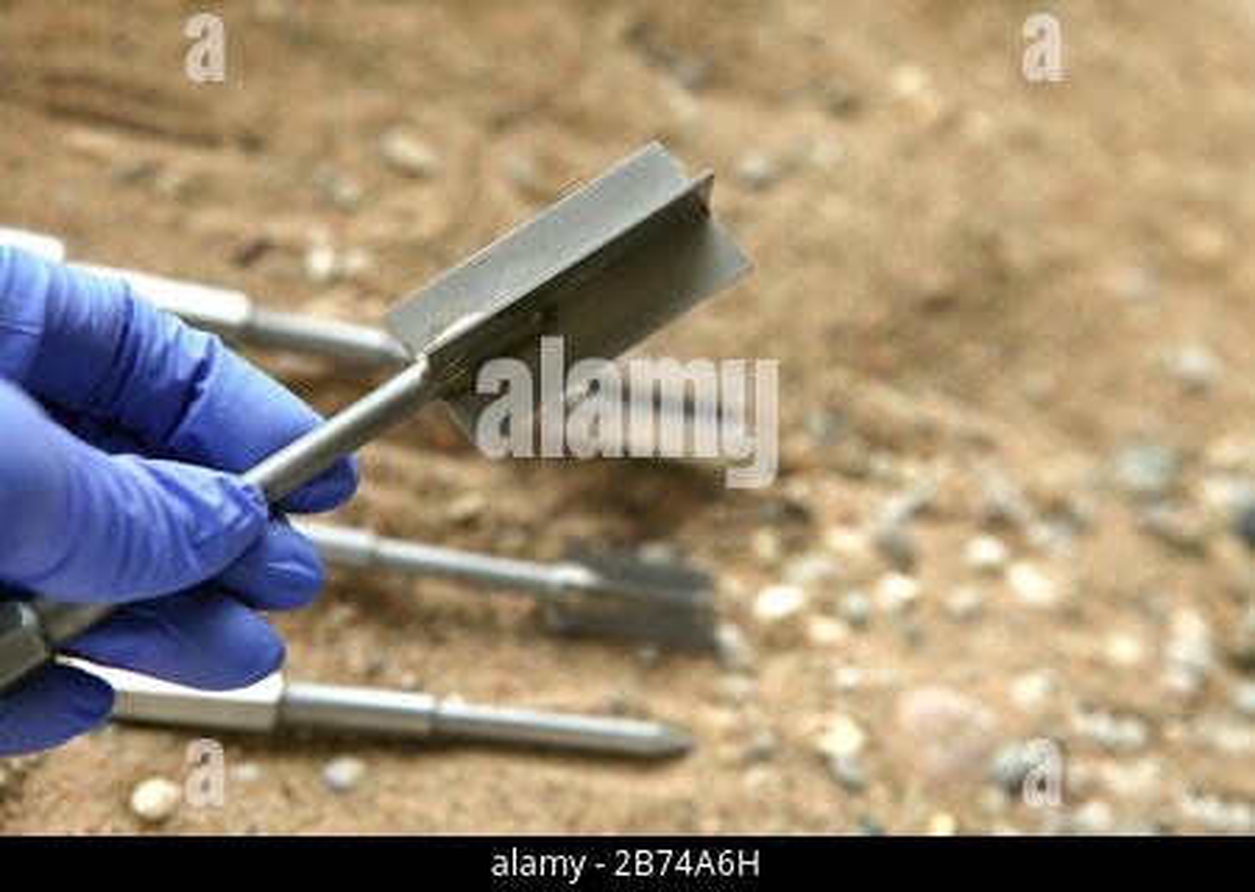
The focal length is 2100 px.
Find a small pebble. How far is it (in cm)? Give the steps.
Position in the image: (946, 731)
Edges: (907, 692), (983, 770)
Size in pixels = √((983 − 907)² + (770 − 692)²) = 109 px
True size ≈ 3.0 cm
Depth = focal length × true size / size in pixels = 2100 × 3.0 / 109 = 57.8 cm
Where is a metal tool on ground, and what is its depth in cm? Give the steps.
Position in the image: (383, 717)
Edges: (76, 662), (690, 740)
Size in pixels = √((690 − 76)² + (740 − 662)²) = 619 px
True size ≈ 15.9 cm
Depth = focal length × true size / size in pixels = 2100 × 15.9 / 619 = 53.9 cm
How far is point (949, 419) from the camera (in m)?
0.662
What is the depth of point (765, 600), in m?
0.607
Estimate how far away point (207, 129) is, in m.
0.633
